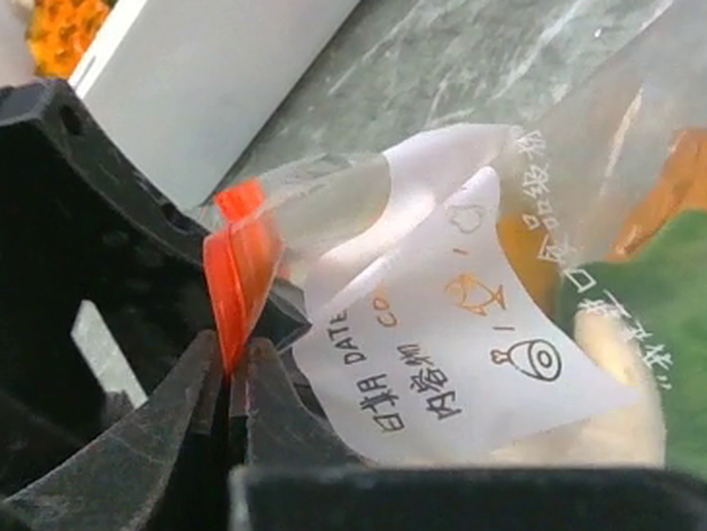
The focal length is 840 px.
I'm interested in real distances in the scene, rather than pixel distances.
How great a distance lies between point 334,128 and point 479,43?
0.337 ft

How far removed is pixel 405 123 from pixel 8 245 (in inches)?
12.76

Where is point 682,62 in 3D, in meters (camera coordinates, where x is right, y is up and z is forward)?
(0.138, 0.086, 0.369)

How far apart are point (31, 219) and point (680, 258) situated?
250 millimetres

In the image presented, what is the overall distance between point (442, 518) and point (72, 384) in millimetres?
156

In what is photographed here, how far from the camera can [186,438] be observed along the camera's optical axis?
0.096 meters

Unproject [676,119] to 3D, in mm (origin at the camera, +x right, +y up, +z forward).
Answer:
(134, 61, 364)

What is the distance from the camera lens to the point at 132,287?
184 mm

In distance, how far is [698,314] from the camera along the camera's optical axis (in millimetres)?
316

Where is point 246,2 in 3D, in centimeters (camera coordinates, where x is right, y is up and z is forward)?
(-5.8, 14.2, 44.7)

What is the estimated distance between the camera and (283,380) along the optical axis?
118mm

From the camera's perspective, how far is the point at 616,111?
38.2 cm

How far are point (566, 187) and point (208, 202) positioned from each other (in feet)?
0.877

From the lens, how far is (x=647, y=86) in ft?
1.235

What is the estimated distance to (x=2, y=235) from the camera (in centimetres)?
16.4

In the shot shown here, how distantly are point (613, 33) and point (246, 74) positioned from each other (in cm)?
20.6

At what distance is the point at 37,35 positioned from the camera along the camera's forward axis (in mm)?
560

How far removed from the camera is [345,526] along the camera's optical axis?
3.4 cm
